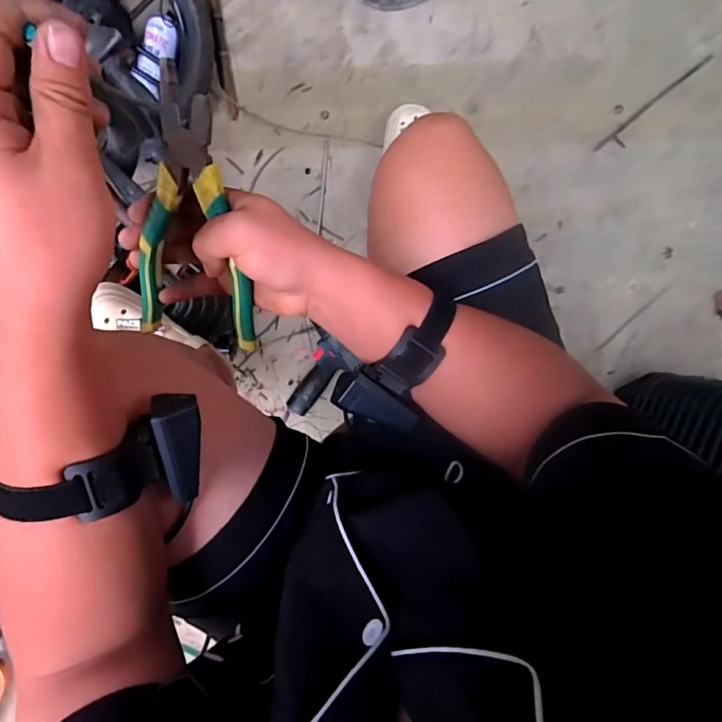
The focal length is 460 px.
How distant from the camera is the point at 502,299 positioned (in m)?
0.471

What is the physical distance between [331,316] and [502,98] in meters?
0.936

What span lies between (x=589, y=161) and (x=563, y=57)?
20.8 cm

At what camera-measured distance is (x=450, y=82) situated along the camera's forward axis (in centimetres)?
98.3

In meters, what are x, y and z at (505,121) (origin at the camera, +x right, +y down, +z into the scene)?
(0.314, -0.524, 1.073)

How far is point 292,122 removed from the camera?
3.257 feet

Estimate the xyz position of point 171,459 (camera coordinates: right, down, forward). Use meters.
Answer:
(-0.124, 0.065, 0.286)

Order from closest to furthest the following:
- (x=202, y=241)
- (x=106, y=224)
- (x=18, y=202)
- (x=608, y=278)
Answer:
(x=18, y=202), (x=106, y=224), (x=202, y=241), (x=608, y=278)

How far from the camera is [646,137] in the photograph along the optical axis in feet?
3.579

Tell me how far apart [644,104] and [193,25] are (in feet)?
3.026

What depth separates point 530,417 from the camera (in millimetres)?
349

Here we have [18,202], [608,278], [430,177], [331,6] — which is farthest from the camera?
[608,278]

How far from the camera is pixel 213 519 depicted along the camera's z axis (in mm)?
345

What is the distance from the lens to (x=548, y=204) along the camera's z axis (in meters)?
1.059

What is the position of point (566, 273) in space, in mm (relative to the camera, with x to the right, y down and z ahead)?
(467, -196, 1097)

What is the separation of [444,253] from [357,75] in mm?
757

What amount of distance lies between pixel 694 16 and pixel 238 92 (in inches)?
36.31

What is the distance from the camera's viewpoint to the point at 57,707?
9.58 inches

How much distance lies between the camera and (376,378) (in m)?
0.362

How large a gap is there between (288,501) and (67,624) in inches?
7.14

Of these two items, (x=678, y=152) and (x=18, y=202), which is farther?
(x=678, y=152)
